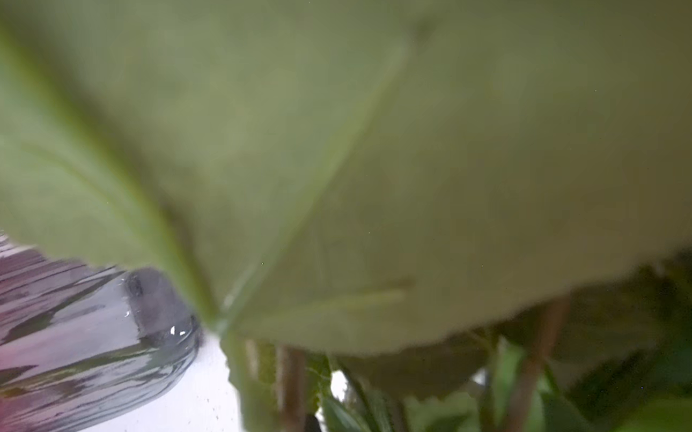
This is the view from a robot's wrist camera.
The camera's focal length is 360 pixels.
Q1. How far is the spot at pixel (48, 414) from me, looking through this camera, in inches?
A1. Roughly 6 in.

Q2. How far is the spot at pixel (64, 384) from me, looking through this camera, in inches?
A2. Roughly 6 in.

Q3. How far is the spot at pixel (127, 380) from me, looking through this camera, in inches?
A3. Roughly 7 in.

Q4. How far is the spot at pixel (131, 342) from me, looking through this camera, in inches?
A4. Roughly 7 in.

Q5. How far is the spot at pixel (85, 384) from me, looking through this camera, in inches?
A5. Roughly 6 in.

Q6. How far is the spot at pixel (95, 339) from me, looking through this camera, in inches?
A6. Roughly 6 in.

